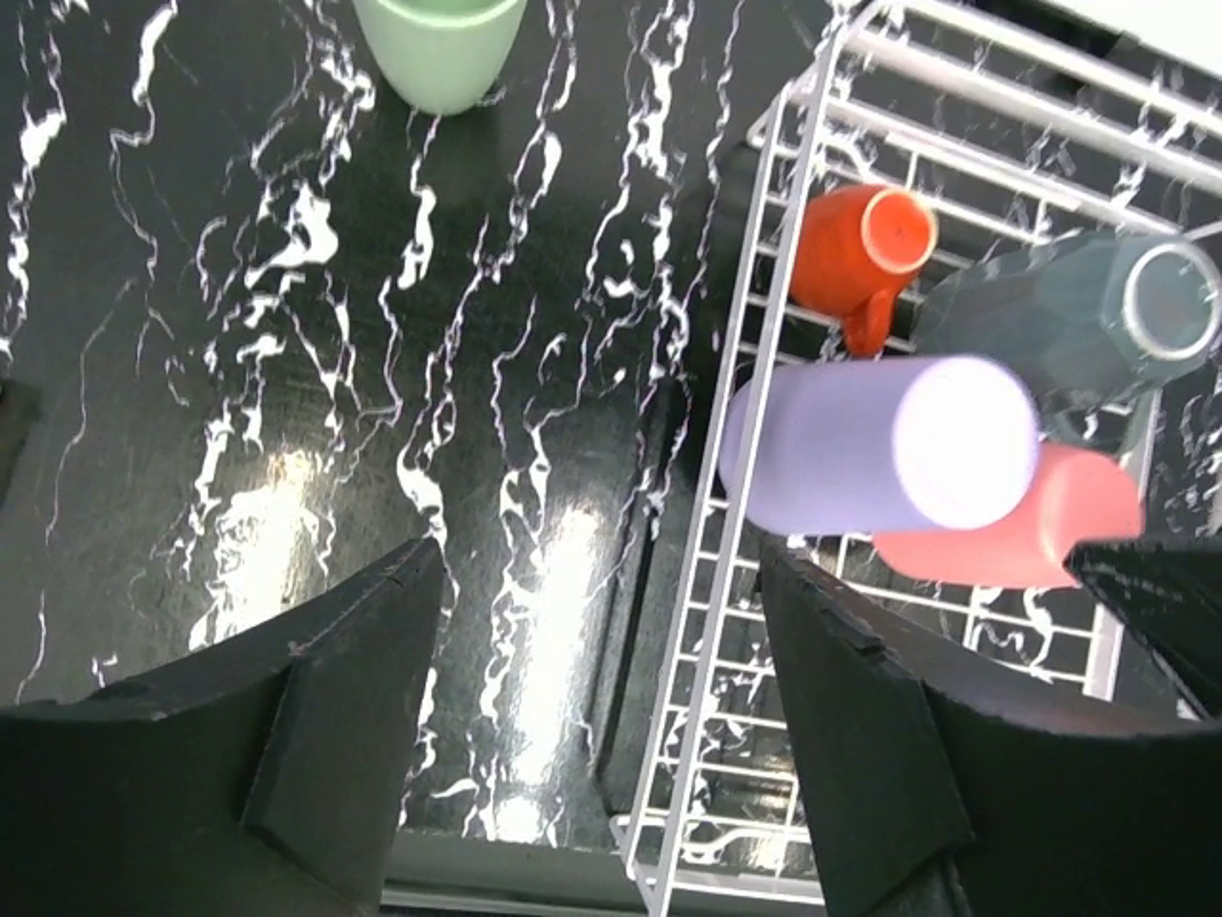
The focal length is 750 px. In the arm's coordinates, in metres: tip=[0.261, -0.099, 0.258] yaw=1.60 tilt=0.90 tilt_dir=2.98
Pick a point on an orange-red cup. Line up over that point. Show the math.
Orange-red cup: pixel (867, 239)
Where the gripper would land: (500, 507)
Offset right in the image ≈ 0.153 m
Offset up in the image ≈ 0.123 m
Image right, in the arm's axes = (cos(yaw), sin(yaw)) = (cos(1.60), sin(1.60)) = (-0.029, 1.000)
Image up, in the arm's axes = (-sin(yaw), cos(yaw)) = (-1.000, -0.029)
Move = offset right × image right + offset up × image up = 0.153 × (-0.029, 1.000) + 0.123 × (-1.000, -0.029) = (-0.127, 0.149) m
Target = tip + move = (0.261, -0.099) + (-0.127, 0.149) = (0.134, 0.050) m
Distance to move = √((-0.127)² + 0.149²) = 0.196 m
Already lined up (within 0.02 m)? 0.196 ≥ 0.02, so no
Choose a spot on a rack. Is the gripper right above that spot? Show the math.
Rack: pixel (881, 94)
Where the gripper would land: (500, 507)
Offset right in the image ≈ 0.223 m
Offset up in the image ≈ 0.248 m
Image right, in the arm's axes = (cos(yaw), sin(yaw)) = (cos(1.60), sin(1.60)) = (-0.029, 1.000)
Image up, in the arm's axes = (-sin(yaw), cos(yaw)) = (-1.000, -0.029)
Move = offset right × image right + offset up × image up = 0.223 × (-0.029, 1.000) + 0.248 × (-1.000, -0.029) = (-0.254, 0.216) m
Target = tip + move = (0.261, -0.099) + (-0.254, 0.216) = (0.007, 0.117) m
Distance to move = √((-0.254)² + 0.216²) = 0.333 m
Lined up (within 0.02 m)? 0.333 ≥ 0.02, so no
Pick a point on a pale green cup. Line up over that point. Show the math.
Pale green cup: pixel (440, 48)
Where the gripper would land: (500, 507)
Offset right in the image ≈ -0.034 m
Offset up in the image ≈ 0.196 m
Image right, in the arm's axes = (cos(yaw), sin(yaw)) = (cos(1.60), sin(1.60)) = (-0.029, 1.000)
Image up, in the arm's axes = (-sin(yaw), cos(yaw)) = (-1.000, -0.029)
Move = offset right × image right + offset up × image up = -0.034 × (-0.029, 1.000) + 0.196 × (-1.000, -0.029) = (-0.195, -0.040) m
Target = tip + move = (0.261, -0.099) + (-0.195, -0.040) = (0.066, -0.139) m
Distance to move = √((-0.195)² + (-0.040)²) = 0.199 m
Already lined up (within 0.02 m)? 0.199 ≥ 0.02, so no
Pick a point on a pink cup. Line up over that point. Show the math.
Pink cup: pixel (1083, 497)
Where the gripper would land: (500, 507)
Offset right in the image ≈ 0.217 m
Offset up in the image ≈ 0.010 m
Image right, in the arm's axes = (cos(yaw), sin(yaw)) = (cos(1.60), sin(1.60)) = (-0.029, 1.000)
Image up, in the arm's axes = (-sin(yaw), cos(yaw)) = (-1.000, -0.029)
Move = offset right × image right + offset up × image up = 0.217 × (-0.029, 1.000) + 0.010 × (-1.000, -0.029) = (-0.016, 0.217) m
Target = tip + move = (0.261, -0.099) + (-0.016, 0.217) = (0.245, 0.118) m
Distance to move = √((-0.016)² + 0.217²) = 0.218 m
Already lined up (within 0.02 m)? 0.218 ≥ 0.02, so no
